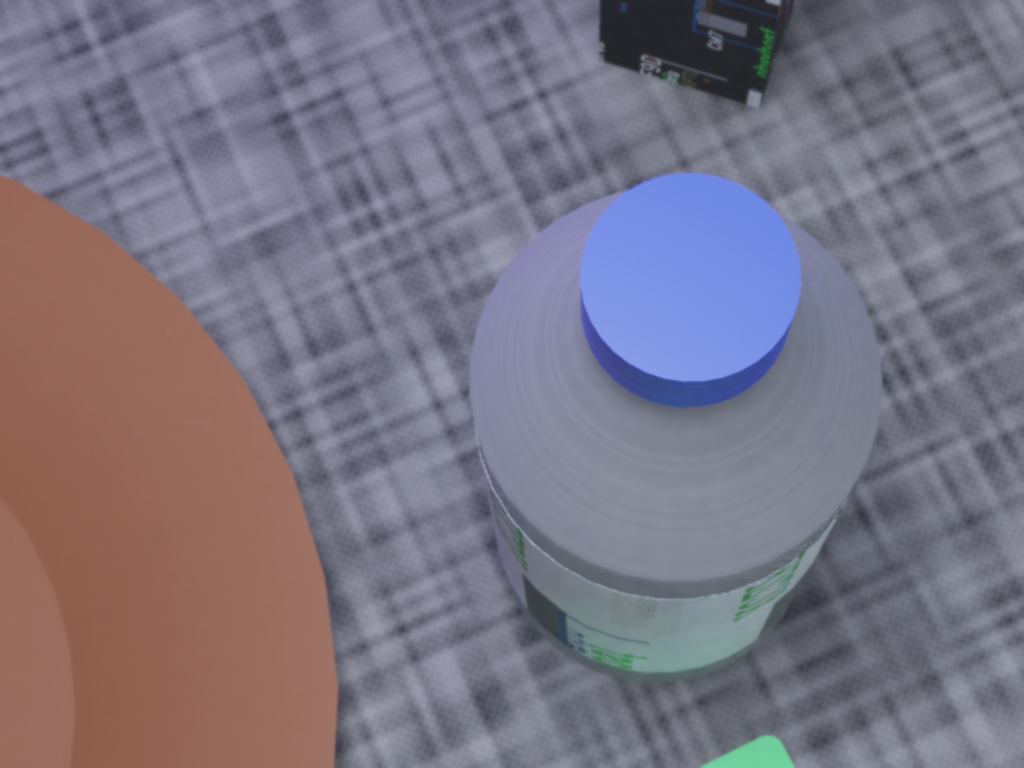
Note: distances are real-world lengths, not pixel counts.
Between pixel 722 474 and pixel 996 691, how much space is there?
0.146 metres

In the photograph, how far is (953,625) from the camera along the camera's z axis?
426mm

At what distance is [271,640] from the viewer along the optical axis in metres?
0.417

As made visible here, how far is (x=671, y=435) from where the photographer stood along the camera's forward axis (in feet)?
0.975

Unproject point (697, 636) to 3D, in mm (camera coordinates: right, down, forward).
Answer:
(34, 46, 372)

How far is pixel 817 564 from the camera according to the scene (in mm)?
431

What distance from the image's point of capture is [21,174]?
462 millimetres

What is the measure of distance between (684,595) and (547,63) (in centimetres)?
17.3

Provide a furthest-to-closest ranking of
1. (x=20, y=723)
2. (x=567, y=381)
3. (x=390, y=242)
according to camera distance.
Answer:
(x=390, y=242), (x=20, y=723), (x=567, y=381)

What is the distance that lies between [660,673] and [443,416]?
7.4cm

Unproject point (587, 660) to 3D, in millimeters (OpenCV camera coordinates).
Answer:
(15, 56, 417)

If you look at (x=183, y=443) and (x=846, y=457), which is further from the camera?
(x=183, y=443)

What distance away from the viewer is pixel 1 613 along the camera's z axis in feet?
1.410

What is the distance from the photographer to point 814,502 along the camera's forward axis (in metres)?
0.316

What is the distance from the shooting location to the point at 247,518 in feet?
1.391

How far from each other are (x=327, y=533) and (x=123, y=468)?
4.5 centimetres

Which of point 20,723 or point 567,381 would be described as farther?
point 20,723

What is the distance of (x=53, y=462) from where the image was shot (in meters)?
0.434

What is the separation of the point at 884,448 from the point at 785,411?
0.141 meters

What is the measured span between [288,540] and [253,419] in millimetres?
27

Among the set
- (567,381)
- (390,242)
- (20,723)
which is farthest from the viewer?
(390,242)

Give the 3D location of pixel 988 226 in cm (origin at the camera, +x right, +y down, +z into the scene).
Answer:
(10.4, -3.5, 45.1)

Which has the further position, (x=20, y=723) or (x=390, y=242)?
(x=390, y=242)
